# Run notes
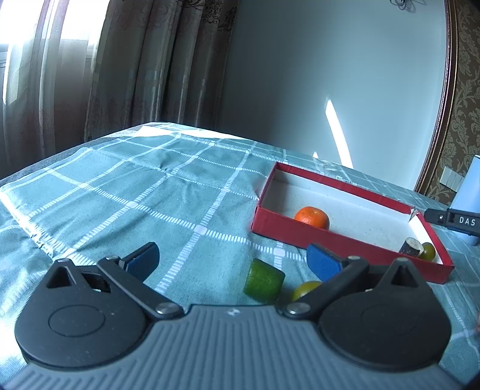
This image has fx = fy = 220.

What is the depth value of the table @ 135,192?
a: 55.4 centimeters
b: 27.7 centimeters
b: 27.7 centimeters
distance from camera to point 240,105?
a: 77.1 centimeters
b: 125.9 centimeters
b: 125.9 centimeters
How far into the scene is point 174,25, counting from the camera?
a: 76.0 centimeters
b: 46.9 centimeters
a: 76.0 centimeters
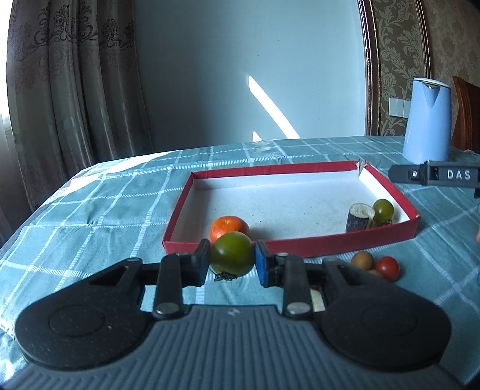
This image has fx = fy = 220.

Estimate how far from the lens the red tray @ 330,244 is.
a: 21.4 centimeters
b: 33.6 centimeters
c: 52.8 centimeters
a: 21.4 centimeters
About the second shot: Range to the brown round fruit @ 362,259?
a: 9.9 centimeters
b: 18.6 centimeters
b: 18.6 centimeters
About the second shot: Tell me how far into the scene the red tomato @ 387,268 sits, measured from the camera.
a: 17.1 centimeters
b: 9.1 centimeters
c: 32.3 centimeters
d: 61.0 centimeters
a: 17.1 centimeters
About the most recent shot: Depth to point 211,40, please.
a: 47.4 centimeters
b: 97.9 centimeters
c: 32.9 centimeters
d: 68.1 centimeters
b: 97.9 centimeters
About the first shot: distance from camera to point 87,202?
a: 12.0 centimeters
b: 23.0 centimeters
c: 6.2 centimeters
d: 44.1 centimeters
b: 23.0 centimeters
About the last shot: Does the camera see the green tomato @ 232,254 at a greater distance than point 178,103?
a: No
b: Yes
a: No
